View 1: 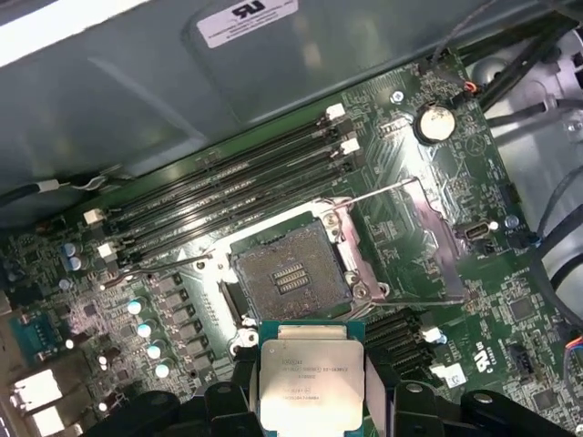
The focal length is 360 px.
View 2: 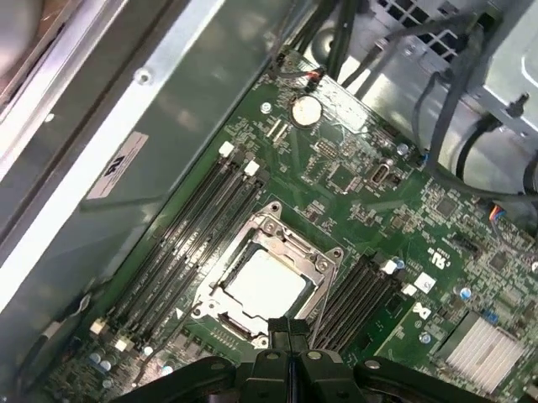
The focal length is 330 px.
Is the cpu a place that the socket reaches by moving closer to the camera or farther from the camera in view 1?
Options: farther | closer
closer
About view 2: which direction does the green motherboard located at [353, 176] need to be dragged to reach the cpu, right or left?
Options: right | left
left
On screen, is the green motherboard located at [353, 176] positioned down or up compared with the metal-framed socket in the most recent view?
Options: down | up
up
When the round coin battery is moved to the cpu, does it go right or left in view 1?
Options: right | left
left
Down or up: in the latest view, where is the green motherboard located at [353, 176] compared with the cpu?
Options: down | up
up
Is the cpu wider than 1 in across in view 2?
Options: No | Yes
Yes
